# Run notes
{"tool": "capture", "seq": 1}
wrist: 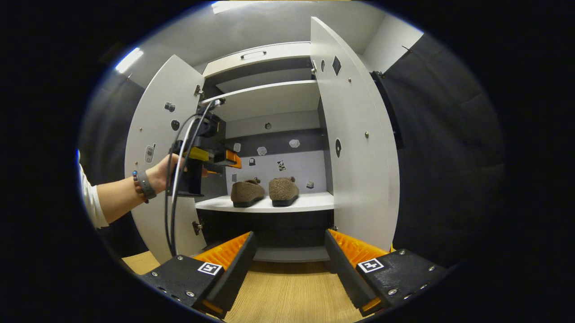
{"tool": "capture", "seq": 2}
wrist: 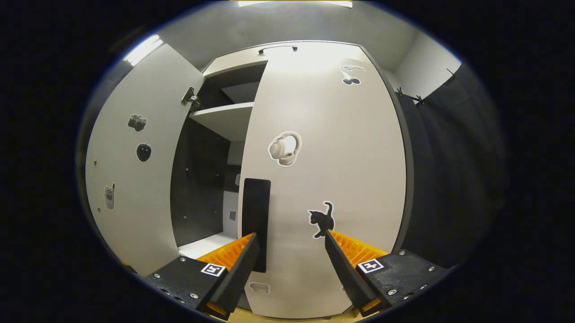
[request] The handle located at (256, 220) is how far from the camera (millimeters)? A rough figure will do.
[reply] 168 mm
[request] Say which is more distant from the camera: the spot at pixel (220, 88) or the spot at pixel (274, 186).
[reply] the spot at pixel (220, 88)
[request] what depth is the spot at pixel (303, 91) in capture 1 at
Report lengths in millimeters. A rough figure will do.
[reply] 469 mm
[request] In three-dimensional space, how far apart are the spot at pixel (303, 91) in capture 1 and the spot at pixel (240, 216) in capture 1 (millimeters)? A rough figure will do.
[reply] 672 mm
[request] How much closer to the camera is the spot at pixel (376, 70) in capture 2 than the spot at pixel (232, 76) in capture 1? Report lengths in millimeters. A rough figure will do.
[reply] 270 mm
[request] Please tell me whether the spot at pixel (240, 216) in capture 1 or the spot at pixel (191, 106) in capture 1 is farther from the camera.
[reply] the spot at pixel (240, 216) in capture 1
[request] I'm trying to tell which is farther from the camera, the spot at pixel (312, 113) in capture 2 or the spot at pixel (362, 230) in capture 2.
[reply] the spot at pixel (312, 113) in capture 2
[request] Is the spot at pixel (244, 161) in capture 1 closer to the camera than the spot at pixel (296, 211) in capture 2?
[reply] no
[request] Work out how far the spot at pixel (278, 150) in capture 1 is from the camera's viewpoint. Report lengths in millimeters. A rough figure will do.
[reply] 691 mm
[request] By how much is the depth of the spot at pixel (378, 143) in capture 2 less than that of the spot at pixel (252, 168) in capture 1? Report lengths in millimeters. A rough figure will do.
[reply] 508 mm
